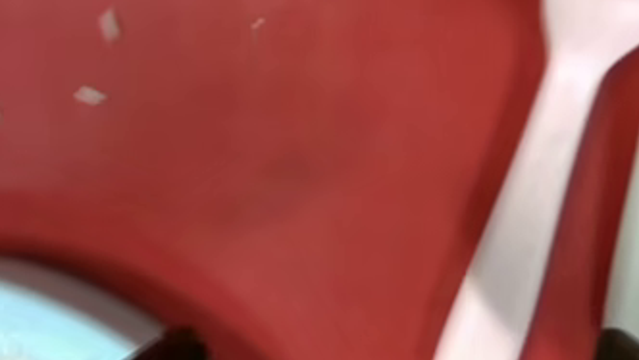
Q: Please tell me the depth of the spot at pixel (507,266) as seen from the camera. (in m) Roughly is fine.
A: ~0.16 metres.
Q: Work out how far the spot at pixel (308,89) is from the spot at pixel (387,176). (in m) Roughly is fine.
A: ~0.03 metres.
Q: the camera and the spot at pixel (97,205) less than 0.087 metres apart?
A: No.
Q: How far back from the lens is the spot at pixel (387,176) (m)? Roughly is fine.
A: ~0.16 metres.
